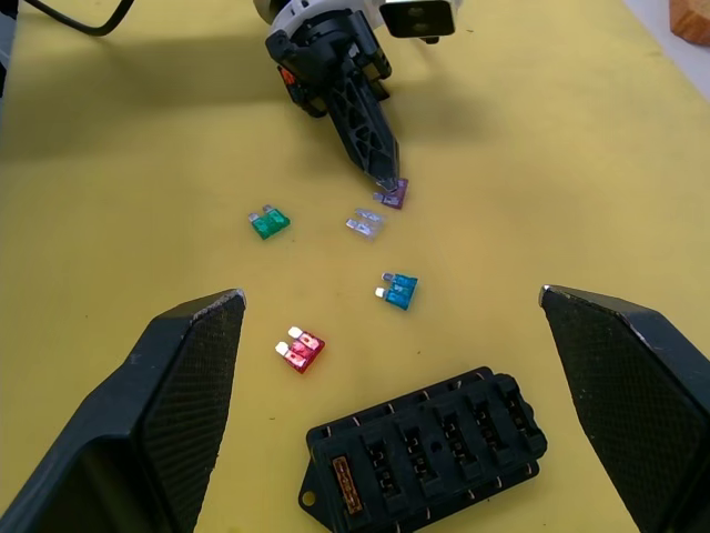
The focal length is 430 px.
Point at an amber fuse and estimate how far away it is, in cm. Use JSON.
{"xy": [346, 485], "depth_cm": 16.4}
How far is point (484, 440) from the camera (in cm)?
18.0
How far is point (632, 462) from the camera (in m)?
0.071
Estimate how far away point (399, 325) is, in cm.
22.7
